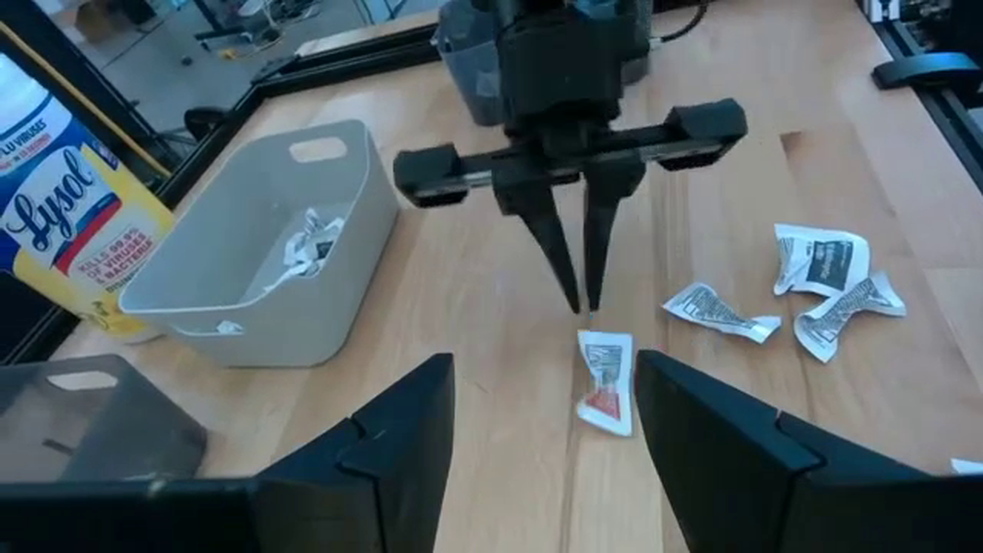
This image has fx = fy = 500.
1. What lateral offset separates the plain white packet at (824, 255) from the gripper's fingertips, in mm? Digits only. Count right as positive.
+177
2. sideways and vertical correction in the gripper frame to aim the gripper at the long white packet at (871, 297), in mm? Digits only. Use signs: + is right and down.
(+187, +41)
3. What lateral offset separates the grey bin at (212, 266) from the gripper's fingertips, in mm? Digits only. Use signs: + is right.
-242
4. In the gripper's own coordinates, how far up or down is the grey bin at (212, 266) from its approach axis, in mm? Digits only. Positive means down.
+70
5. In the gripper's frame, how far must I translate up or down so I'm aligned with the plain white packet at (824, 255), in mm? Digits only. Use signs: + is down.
+27
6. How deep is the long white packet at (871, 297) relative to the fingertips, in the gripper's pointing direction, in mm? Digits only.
145
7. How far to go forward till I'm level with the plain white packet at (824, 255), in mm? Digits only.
175
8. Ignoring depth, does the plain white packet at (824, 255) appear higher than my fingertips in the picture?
yes
